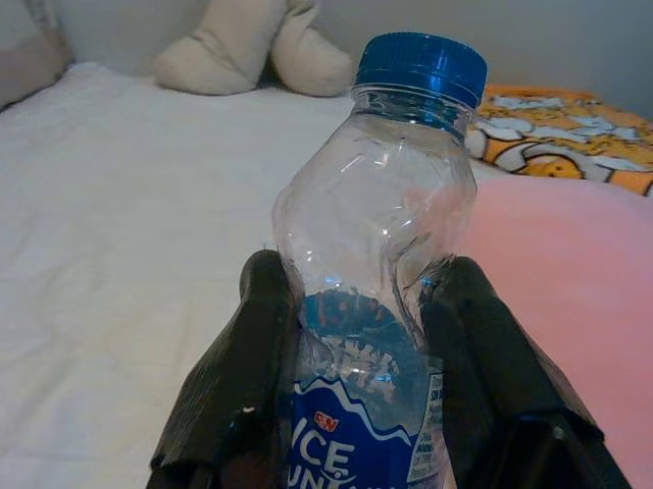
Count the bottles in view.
one
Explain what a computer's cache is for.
A cache keeps frequently used data close at hand so it can be accessed faster.
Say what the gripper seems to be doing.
gripping a plastic bottle
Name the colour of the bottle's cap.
blue
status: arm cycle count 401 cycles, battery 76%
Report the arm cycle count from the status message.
401 cycles
between the spot at (86, 466) and the spot at (462, 139) which is further from camera
Answer in JSON.
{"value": "spot at (86, 466)"}
What's the camera depth reading for the bottle at pixel (381, 275)? Use inches. Answer in JSON.
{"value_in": 3.6}
What distance separates the spot at (512, 168) from the camera? Use inches. Answer in JSON.
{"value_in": 27.6}
